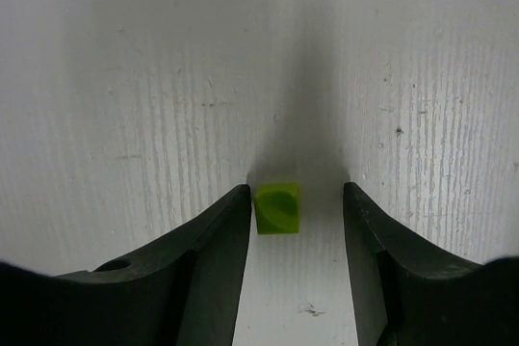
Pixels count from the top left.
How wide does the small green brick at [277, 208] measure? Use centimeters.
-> 1.7cm
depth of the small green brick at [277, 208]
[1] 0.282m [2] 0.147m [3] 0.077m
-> [2] 0.147m
